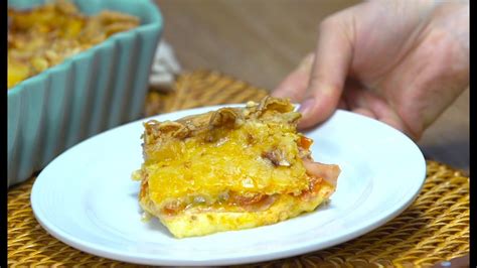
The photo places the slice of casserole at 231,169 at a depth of 59.2cm.
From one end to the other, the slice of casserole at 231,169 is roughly 9.5cm.
